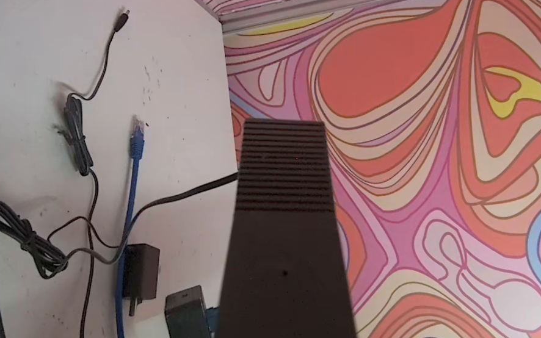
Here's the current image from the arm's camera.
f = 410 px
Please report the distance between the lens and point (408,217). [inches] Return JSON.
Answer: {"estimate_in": 31}
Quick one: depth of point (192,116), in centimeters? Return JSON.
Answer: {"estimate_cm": 63}
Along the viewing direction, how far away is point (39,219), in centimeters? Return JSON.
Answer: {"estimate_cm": 33}
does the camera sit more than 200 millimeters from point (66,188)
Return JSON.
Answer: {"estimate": true}
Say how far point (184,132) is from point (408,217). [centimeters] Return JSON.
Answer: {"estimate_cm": 45}
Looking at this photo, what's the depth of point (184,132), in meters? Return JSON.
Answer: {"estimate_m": 0.60}
